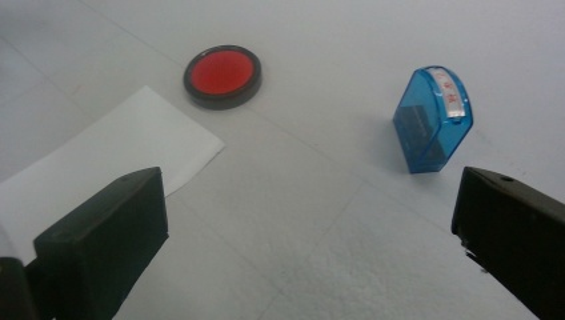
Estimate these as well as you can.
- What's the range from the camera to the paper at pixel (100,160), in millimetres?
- Roughly 229 mm from the viewpoint.
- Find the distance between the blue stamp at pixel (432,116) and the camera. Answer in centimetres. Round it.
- It's roughly 17 cm from the lens.
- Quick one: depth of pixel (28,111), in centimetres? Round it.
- Estimated at 26 cm.
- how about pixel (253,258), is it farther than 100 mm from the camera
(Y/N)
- Y
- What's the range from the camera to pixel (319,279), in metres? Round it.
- It's roughly 0.17 m from the lens.
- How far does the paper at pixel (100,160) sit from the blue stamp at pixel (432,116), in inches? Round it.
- That's roughly 9 in.
